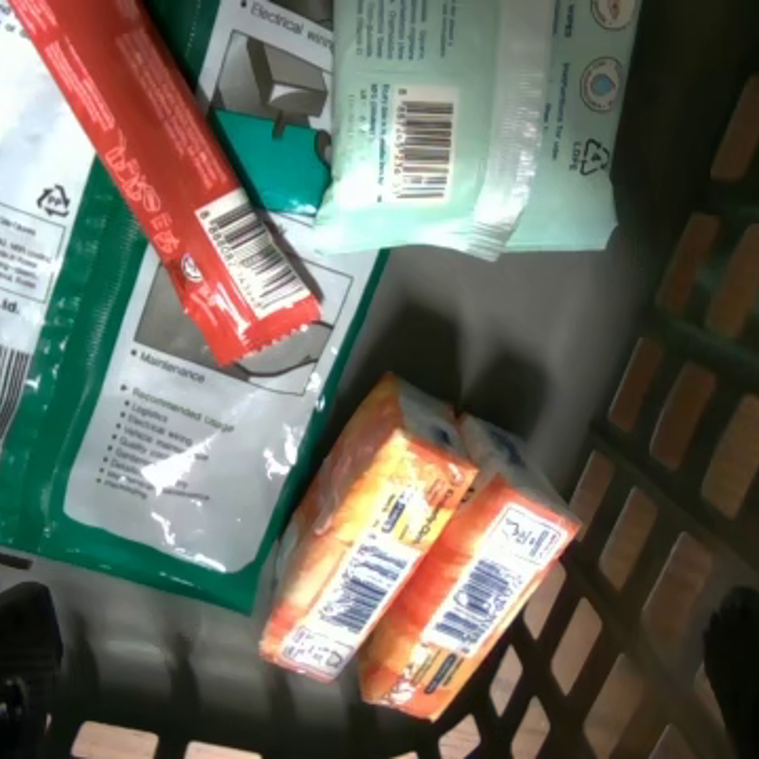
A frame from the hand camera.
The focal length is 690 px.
- L/R offset to the orange box located at column 511, row 530: 35 mm right
- the orange box located at column 511, row 530 distance from lens: 179 mm
